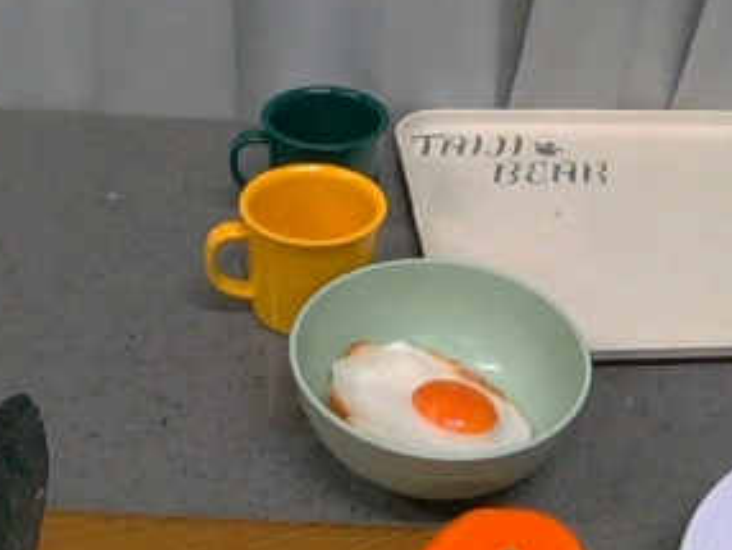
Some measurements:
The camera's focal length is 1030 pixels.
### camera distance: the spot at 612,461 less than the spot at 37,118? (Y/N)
Y.

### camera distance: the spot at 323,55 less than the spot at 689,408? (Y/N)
N.

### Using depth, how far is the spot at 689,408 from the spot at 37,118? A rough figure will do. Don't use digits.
Four hundred ninety-two millimetres.

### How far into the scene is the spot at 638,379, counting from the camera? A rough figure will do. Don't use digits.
Five hundred thirty-five millimetres.

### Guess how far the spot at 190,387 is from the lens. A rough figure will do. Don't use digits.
Five hundred eight millimetres.

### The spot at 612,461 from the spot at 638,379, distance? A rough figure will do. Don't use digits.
Sixty-six millimetres.

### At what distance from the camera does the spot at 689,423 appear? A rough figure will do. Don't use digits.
Five hundred ten millimetres.

